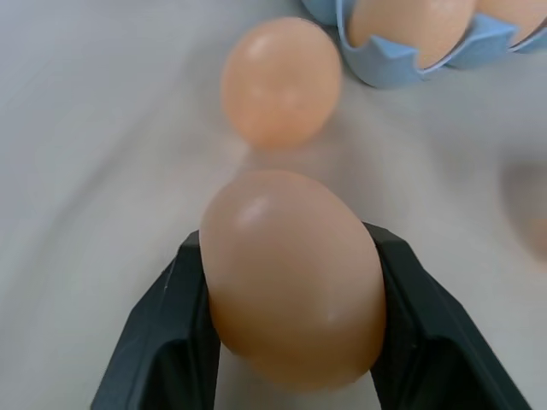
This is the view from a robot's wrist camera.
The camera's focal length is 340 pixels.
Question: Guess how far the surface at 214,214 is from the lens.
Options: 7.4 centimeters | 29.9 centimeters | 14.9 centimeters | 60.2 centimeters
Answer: 7.4 centimeters

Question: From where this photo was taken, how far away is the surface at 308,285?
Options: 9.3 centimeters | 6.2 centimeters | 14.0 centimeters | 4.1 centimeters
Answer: 6.2 centimeters

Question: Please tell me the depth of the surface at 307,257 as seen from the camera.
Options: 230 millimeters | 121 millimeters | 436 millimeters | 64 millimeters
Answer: 64 millimeters

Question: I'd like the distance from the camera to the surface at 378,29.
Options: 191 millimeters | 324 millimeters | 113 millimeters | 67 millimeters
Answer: 113 millimeters

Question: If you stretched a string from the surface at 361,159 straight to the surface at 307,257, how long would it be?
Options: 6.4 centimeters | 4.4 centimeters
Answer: 6.4 centimeters

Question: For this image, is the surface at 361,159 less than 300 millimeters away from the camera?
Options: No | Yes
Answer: Yes

